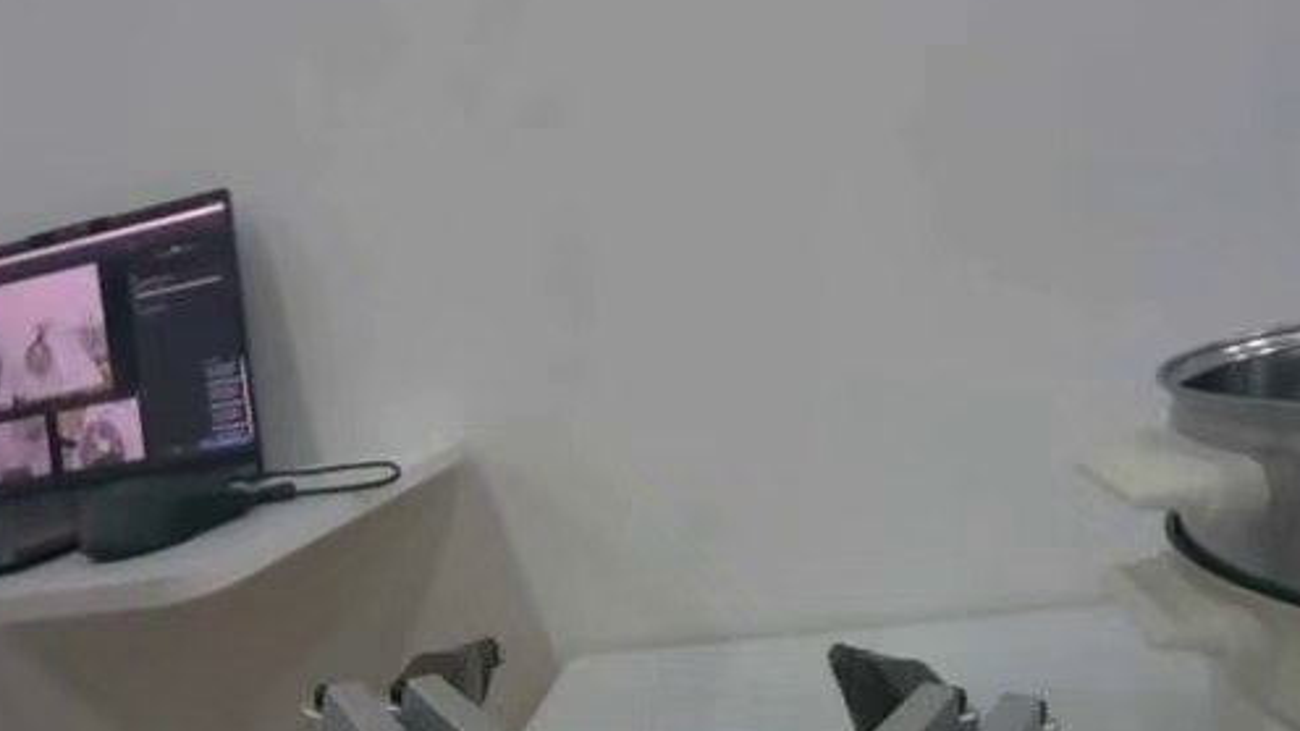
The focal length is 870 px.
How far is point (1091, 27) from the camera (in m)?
0.603
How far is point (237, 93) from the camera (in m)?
0.767
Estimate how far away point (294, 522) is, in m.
0.532
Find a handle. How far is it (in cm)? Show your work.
Location: (1170, 475)
Edges: (1090, 457), (1268, 490)
Apparent span = sqrt((1268 - 1090)**2 + (490 - 457)**2) = 181 px
Physical span ~ 6.8 cm
Depth = focal length * physical span / apparent span = 870 * 6.8 / 181 = 32.7 cm
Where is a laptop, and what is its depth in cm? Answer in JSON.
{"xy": [87, 318], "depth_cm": 79.2}
